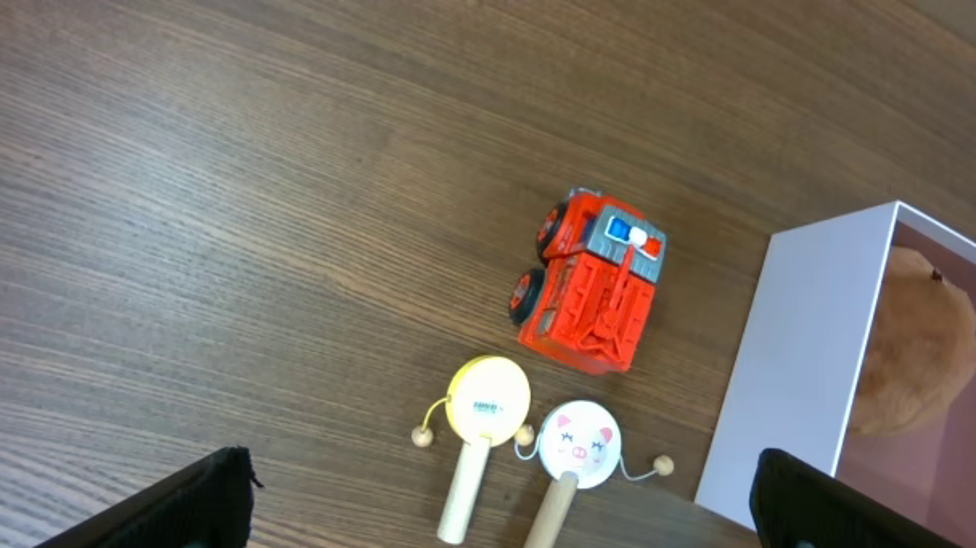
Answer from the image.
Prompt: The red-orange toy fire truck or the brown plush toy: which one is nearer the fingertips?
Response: The red-orange toy fire truck.

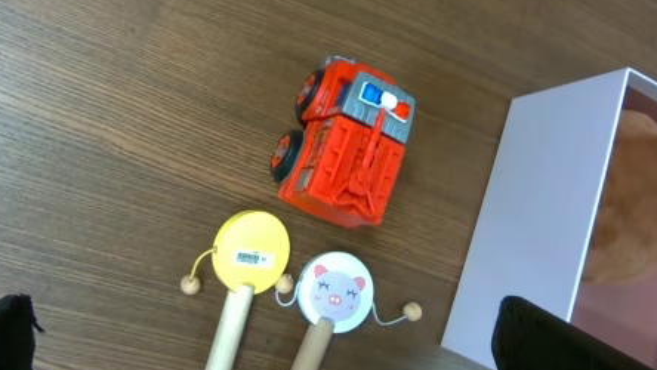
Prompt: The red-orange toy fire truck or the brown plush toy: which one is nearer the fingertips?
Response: The red-orange toy fire truck.

